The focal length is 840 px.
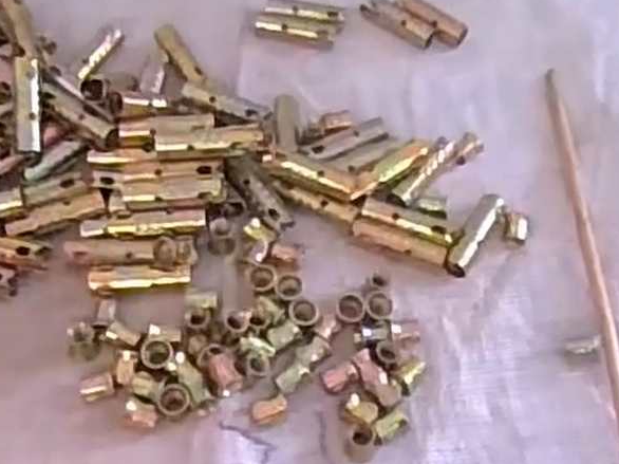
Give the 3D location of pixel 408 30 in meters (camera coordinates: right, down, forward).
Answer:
(0.049, -0.100, 0.417)

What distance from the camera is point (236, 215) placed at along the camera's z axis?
0.35 m

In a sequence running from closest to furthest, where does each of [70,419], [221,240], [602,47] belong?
1. [70,419]
2. [221,240]
3. [602,47]

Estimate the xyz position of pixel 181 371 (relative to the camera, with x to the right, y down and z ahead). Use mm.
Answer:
(-48, 52, 315)

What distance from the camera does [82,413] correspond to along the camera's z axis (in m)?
0.31

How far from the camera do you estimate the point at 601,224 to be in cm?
36.5

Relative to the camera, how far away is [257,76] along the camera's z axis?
1.324 feet

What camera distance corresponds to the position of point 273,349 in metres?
0.32

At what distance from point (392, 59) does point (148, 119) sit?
0.13m

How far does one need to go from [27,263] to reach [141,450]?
3.46 inches

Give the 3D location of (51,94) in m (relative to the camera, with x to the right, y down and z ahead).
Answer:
(-0.113, -0.060, 0.365)

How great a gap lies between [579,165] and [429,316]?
0.11 meters

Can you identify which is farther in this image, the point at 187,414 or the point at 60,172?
the point at 60,172

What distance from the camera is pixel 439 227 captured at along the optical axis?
1.162 ft

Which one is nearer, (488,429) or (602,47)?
(488,429)

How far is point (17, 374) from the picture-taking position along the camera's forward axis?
1.040 feet

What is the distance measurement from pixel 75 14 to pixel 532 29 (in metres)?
0.23

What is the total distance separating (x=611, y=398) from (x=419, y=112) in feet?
0.52

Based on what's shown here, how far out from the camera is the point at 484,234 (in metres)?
0.35

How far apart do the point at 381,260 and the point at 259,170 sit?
64 mm

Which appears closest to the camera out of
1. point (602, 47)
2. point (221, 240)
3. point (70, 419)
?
point (70, 419)

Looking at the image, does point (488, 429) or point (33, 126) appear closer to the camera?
point (488, 429)

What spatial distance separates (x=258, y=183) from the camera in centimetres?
35.7
